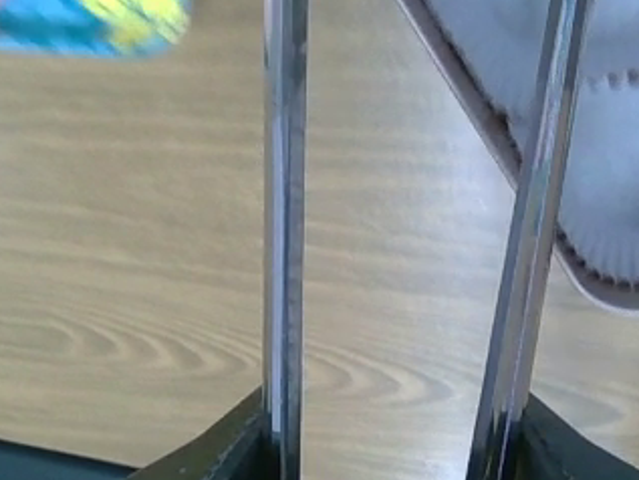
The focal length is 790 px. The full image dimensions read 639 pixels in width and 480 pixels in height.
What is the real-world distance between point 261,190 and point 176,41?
2.44 inches

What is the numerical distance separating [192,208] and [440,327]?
110 mm

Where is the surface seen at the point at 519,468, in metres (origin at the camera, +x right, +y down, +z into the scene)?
(0.027, 0.031, 0.104)

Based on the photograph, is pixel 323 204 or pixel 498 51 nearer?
pixel 498 51

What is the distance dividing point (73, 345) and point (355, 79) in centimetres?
19.7

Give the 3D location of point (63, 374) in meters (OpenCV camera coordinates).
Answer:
(-0.124, 0.066, 0.393)

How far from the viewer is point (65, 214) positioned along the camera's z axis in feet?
1.143

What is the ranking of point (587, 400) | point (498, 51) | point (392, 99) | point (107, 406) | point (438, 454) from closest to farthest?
1. point (498, 51)
2. point (392, 99)
3. point (587, 400)
4. point (438, 454)
5. point (107, 406)

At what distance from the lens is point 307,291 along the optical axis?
1.060 ft

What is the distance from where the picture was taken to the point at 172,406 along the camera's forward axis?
1.238 feet

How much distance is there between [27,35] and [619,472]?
282 mm

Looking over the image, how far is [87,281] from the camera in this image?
361mm

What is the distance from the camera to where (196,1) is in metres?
0.286

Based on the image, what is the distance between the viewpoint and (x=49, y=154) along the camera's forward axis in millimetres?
337

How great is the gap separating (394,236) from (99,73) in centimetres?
12.8

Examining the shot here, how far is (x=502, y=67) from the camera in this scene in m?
0.234

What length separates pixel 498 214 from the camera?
0.280 meters

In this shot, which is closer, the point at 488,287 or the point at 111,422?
the point at 488,287

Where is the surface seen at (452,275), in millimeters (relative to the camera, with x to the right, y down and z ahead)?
(51, 14, 297)

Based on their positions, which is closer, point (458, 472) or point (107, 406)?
point (458, 472)

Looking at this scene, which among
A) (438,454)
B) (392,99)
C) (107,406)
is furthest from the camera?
(107,406)

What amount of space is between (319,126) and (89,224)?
0.118m

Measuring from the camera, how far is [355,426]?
346 millimetres
